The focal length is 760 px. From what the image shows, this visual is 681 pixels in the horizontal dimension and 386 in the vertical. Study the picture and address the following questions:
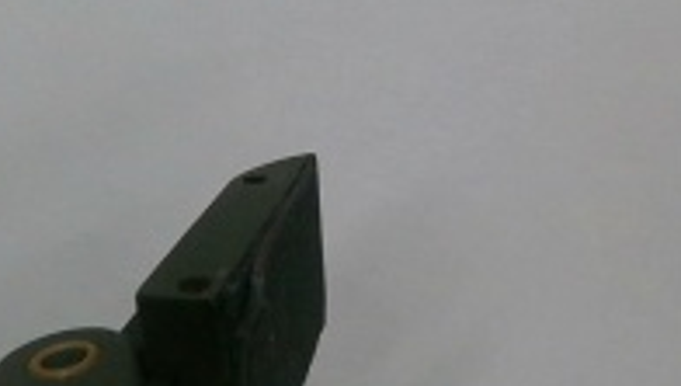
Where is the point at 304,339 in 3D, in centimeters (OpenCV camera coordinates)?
(-0.4, 1.9, 9.9)

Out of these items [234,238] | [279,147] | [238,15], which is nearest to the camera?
[234,238]

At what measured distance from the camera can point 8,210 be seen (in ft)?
0.599

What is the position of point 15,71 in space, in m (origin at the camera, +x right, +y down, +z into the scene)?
(-0.080, -0.030, 0.205)

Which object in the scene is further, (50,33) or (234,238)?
(50,33)

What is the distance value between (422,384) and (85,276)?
0.078 m

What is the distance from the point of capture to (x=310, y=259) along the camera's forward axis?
0.349ft

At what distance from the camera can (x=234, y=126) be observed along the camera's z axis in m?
0.206

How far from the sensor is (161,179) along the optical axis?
7.62 inches

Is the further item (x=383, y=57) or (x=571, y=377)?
(x=383, y=57)

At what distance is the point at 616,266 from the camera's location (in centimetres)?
20.0

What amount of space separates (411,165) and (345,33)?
5.1cm

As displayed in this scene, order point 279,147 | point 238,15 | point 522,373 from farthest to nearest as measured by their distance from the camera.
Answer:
point 238,15 → point 279,147 → point 522,373

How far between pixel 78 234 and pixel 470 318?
9.3 cm

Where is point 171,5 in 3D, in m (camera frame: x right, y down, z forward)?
(-0.047, -0.054, 0.228)

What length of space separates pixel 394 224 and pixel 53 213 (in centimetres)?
7.9

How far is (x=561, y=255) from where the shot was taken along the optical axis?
199 mm

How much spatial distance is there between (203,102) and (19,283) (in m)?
0.065

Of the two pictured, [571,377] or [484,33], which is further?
[484,33]

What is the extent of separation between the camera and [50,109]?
20.0 centimetres

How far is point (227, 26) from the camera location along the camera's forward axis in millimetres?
227

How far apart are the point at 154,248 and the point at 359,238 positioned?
0.048 meters

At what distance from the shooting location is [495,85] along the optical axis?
0.232m
